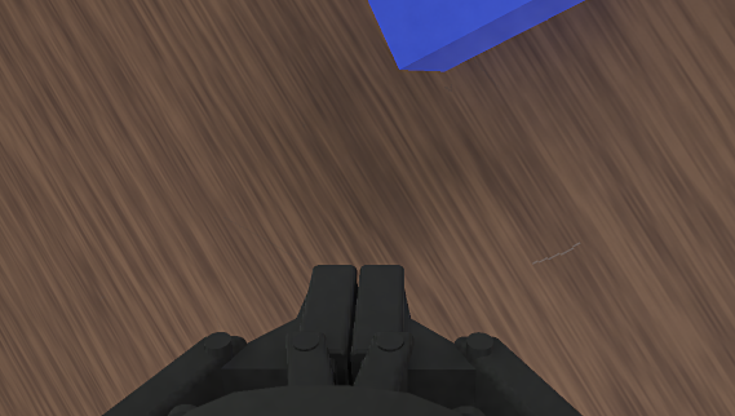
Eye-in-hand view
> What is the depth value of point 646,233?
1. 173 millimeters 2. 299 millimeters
1
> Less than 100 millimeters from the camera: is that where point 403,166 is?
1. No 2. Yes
1
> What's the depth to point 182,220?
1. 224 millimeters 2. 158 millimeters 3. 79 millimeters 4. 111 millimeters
1
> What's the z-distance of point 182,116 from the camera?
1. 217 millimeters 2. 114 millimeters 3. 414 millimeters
1
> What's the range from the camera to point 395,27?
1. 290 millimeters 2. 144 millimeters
2
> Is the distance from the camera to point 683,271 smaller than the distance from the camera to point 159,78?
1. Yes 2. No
1
